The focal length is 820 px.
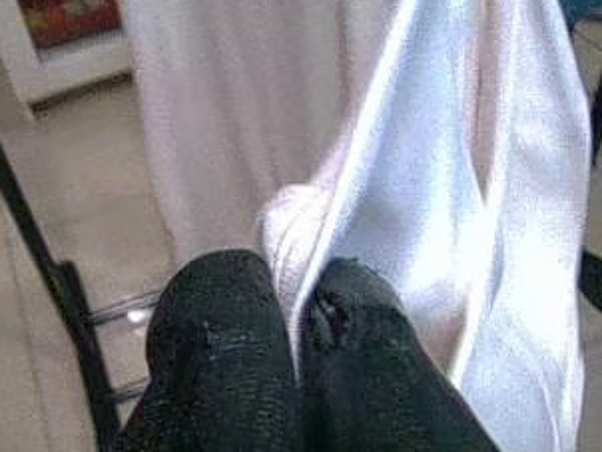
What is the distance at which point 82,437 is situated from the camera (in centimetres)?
100.7

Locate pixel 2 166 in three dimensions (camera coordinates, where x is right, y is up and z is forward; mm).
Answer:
(-307, 61, 814)

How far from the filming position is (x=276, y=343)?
0.071 metres

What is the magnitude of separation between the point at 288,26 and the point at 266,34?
3.5 centimetres

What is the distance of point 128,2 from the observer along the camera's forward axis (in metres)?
0.858

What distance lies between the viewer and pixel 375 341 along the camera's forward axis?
76mm

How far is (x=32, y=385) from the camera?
3.474 ft

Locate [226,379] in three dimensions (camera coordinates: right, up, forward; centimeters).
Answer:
(-0.6, -1.3, 6.6)

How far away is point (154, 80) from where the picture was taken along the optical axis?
3.029 ft

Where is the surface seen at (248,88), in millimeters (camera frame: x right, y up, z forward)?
(-60, 152, 909)

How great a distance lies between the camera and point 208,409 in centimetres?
6.3

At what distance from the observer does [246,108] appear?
3.054 ft

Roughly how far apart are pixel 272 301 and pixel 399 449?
0.065 feet

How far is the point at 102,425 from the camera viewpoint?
988mm
